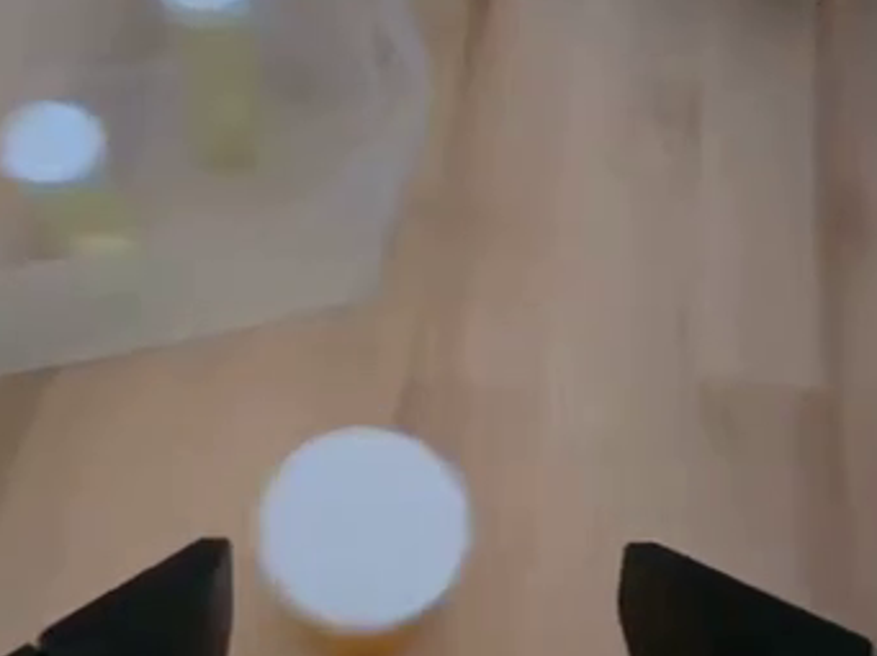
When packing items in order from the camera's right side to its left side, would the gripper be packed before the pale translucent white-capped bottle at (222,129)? Yes
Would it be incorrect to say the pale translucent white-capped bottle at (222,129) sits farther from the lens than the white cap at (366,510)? No
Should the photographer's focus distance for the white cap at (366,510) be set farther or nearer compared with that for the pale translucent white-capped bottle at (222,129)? Nearer
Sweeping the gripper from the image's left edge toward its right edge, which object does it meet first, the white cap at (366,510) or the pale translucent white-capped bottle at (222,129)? The pale translucent white-capped bottle
